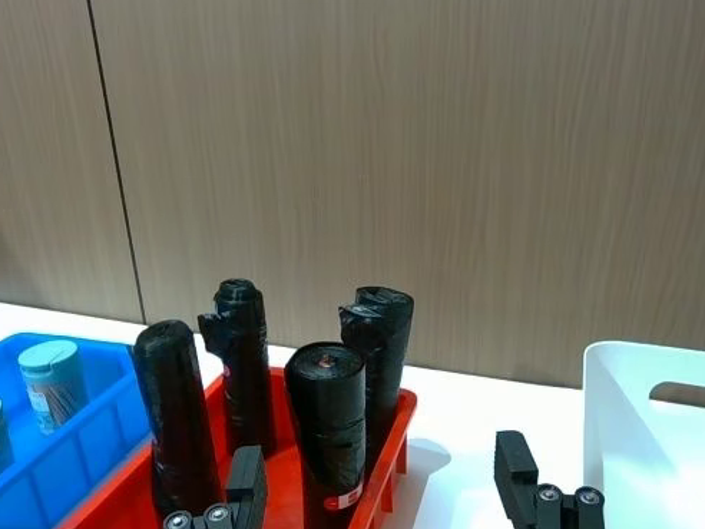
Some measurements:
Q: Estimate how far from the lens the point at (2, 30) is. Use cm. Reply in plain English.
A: That's 68.6 cm.
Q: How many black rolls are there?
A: There are four black rolls.
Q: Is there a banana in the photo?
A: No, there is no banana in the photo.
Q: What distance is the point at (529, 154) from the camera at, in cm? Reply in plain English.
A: It's 53.4 cm away.
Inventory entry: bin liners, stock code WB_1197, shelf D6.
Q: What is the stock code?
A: WB_1197
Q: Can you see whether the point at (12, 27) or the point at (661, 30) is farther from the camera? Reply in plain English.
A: It would be the point at (12, 27).
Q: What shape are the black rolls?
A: The black rolls are cylindrical.
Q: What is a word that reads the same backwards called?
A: A word that reads the same backwards is called a palindrome.
